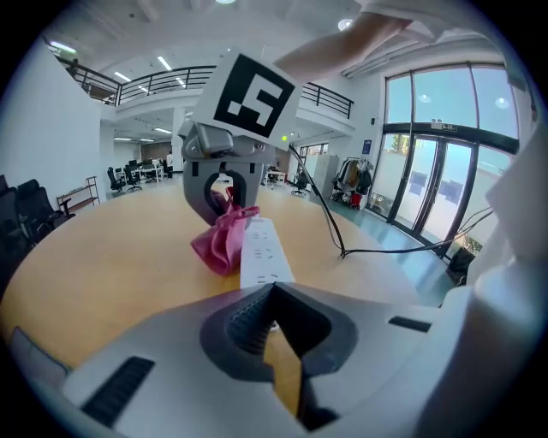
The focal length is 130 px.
Find the distance between the point at (157, 198) and the camera. Reply in plain English.
Answer:
Approximately 347 mm.
How long would a straight line from the point at (318, 147) to the point at (358, 264) be? Reply in plain English.
Answer:
That's roughly 5953 mm.
Please tell me the depth of the point at (230, 241) as seen from the camera. Reply in plain English.
Answer:
Somewhere near 141 mm.
